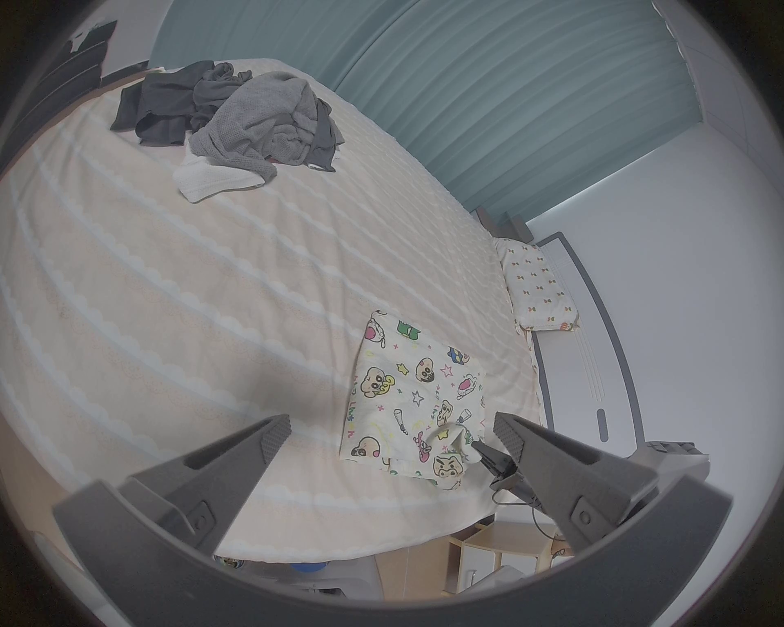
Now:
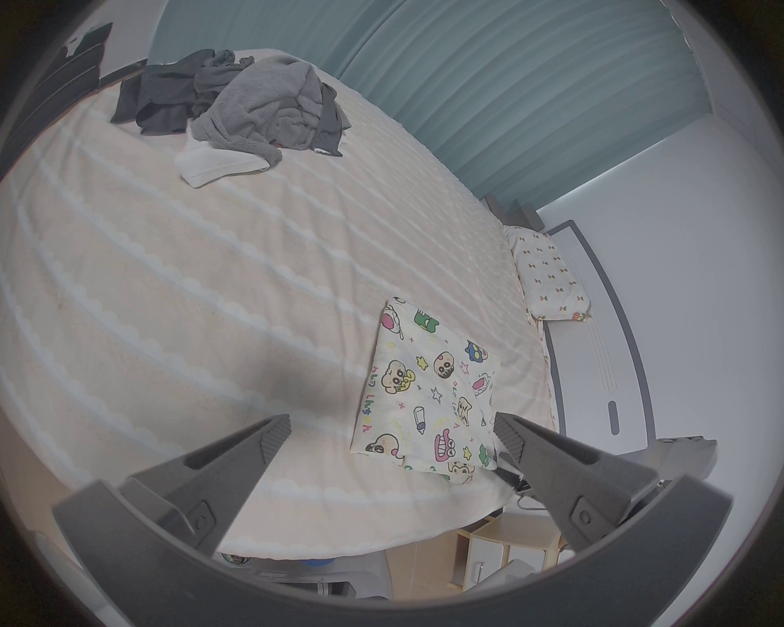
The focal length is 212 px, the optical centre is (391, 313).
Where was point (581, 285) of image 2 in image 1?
[569, 295]
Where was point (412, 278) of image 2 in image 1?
[401, 292]
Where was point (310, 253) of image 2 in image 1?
[302, 269]
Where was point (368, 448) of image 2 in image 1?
[353, 453]
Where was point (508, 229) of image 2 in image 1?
[497, 241]
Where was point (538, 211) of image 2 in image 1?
[527, 223]
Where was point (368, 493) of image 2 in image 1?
[357, 499]
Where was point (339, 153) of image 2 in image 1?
[333, 169]
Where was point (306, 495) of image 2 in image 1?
[298, 500]
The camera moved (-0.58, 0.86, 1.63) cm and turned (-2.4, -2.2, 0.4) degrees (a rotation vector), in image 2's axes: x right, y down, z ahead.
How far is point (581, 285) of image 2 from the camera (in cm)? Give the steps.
Match in image 1: (569, 295)
Lens distortion: too large to triangulate
Estimated depth ≈ 95.4 cm
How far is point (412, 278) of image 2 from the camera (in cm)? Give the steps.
Match in image 1: (401, 292)
Lens distortion: small
Corrected for the turn = (401, 292) rotated by (2.4, 2.2, -0.4) degrees = (409, 283)
Disparity in y = 283 − 278 = 5 px, too small to triangulate
Estimated depth ≈ 41.5 cm
